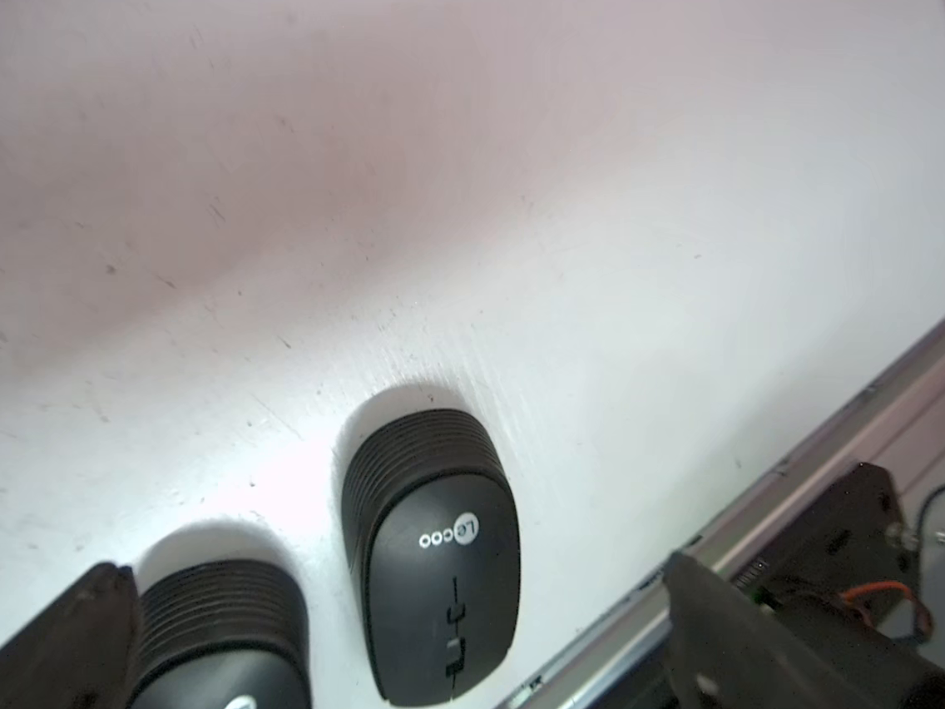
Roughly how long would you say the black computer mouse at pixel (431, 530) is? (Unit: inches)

3.8 inches

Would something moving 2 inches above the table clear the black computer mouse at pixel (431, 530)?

yes

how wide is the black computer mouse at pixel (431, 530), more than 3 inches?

no

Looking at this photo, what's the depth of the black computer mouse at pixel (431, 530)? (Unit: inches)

7.2 inches

